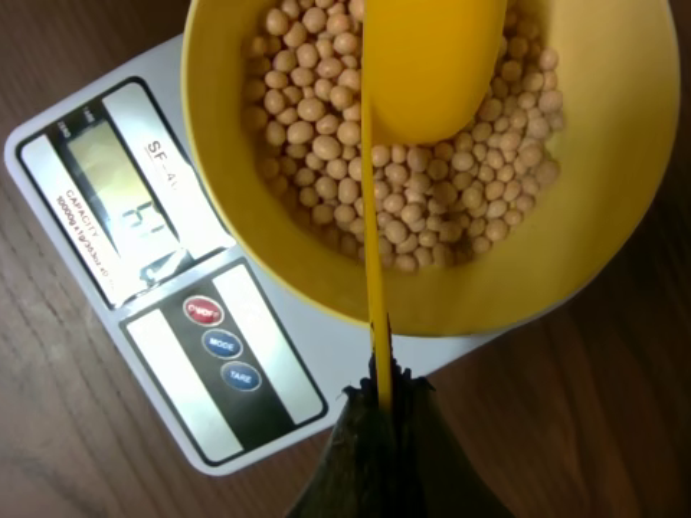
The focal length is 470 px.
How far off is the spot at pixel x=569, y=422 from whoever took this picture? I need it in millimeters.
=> Roughly 206 mm.
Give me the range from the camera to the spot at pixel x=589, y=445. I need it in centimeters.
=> Roughly 20.7 cm.
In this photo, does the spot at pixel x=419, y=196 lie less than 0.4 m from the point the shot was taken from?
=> Yes.
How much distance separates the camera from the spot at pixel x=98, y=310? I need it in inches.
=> Roughly 7.1 in.
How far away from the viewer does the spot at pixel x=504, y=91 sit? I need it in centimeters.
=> Roughly 14.4 cm.
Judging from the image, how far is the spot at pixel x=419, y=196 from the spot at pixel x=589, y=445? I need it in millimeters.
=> Roughly 151 mm.
